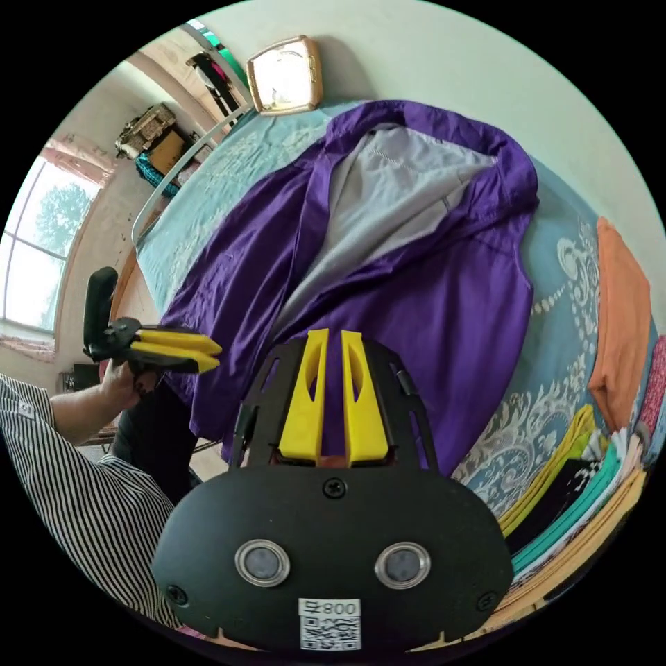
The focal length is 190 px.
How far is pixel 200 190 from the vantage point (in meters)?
0.394

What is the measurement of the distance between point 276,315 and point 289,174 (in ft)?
0.940

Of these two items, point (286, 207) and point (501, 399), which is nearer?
point (501, 399)

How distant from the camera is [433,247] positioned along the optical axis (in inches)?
8.17

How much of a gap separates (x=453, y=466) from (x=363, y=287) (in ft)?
0.770

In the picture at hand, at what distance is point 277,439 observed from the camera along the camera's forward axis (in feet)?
0.200

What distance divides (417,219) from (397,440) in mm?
256

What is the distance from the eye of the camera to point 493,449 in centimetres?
16.5

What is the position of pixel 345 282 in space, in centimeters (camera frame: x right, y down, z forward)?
(1.2, -6.2, 21.1)

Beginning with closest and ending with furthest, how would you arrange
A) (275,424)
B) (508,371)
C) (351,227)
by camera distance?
(275,424), (508,371), (351,227)

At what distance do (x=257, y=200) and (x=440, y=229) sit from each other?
12.70 inches

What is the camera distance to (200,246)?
33.5 centimetres

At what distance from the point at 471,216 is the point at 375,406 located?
0.947 feet

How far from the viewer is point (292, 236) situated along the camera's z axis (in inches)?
10.65

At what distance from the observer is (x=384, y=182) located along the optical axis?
230 mm

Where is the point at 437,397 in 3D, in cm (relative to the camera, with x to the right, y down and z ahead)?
(11.1, 6.4, 18.9)

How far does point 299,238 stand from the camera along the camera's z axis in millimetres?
237

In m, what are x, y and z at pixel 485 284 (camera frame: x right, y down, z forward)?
(0.183, -0.065, 0.189)

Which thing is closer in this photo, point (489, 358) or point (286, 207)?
point (489, 358)

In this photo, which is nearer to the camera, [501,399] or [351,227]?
[501,399]

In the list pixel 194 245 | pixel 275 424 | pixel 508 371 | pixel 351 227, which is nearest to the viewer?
pixel 275 424

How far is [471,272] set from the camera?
0.648ft

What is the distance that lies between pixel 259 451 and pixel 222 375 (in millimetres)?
228
